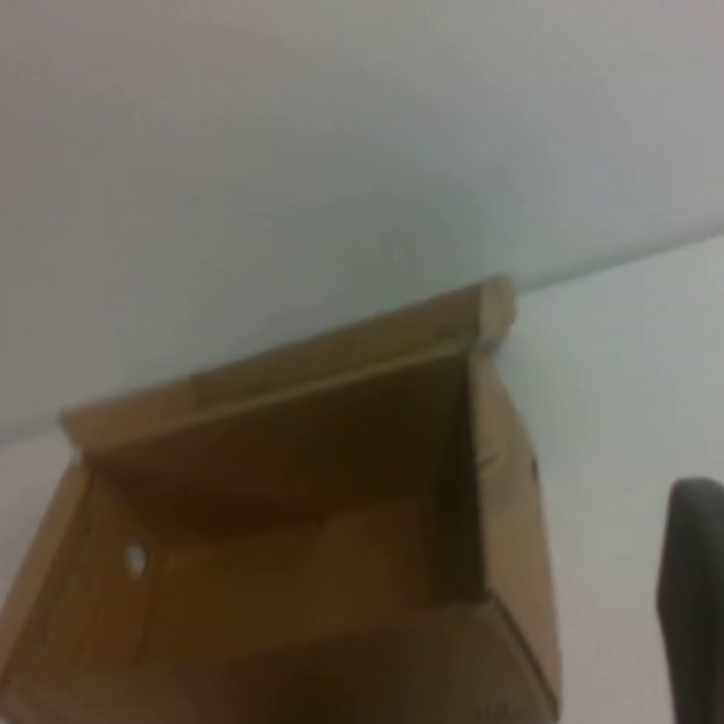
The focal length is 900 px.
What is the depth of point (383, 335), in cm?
79.1
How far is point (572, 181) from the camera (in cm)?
74.1
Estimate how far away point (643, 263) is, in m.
0.791
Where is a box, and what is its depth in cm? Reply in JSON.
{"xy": [293, 534], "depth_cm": 70.2}
